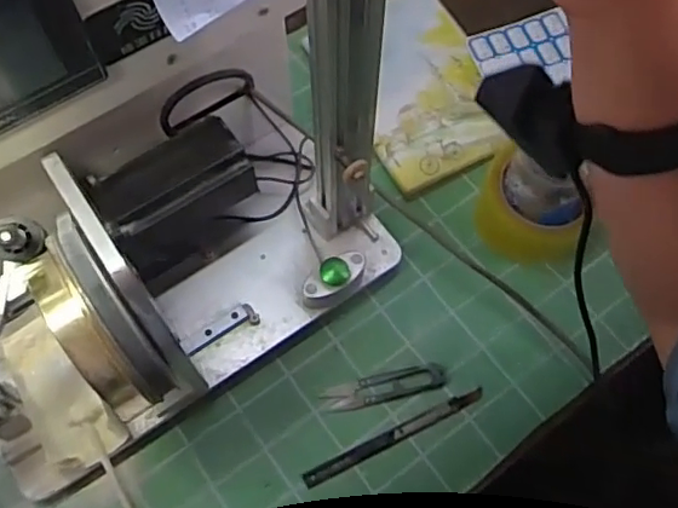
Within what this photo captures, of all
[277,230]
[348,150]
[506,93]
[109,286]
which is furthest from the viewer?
[277,230]

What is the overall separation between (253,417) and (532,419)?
22.0 cm

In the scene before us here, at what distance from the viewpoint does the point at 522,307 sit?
0.57 metres

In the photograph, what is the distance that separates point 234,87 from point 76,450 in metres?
0.30

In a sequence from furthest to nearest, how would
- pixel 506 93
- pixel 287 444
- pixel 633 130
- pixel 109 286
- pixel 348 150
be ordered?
pixel 287 444, pixel 348 150, pixel 109 286, pixel 506 93, pixel 633 130

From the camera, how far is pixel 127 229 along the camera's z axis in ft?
1.56

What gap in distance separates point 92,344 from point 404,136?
14.11 inches

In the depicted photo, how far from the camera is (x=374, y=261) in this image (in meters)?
0.57

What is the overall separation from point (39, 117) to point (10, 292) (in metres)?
0.10

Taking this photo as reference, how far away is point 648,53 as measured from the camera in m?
0.26

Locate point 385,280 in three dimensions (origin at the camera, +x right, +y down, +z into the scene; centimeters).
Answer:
(4.0, 2.2, 58.8)

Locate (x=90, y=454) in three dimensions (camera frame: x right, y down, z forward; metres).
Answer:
(-0.184, 0.148, 0.503)

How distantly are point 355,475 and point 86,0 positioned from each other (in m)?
0.38

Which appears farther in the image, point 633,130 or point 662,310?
point 662,310

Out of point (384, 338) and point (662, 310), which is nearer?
point (662, 310)

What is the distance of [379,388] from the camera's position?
0.55 metres

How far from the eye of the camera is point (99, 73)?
0.40 meters

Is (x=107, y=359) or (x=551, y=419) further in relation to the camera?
(x=551, y=419)

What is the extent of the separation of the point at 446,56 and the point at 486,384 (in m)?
0.33

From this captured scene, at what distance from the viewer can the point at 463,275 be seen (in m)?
0.58

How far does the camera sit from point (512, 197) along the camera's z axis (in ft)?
1.83

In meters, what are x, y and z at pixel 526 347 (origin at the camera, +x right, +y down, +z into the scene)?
(0.153, 0.077, 0.557)

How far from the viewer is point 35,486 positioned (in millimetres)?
499
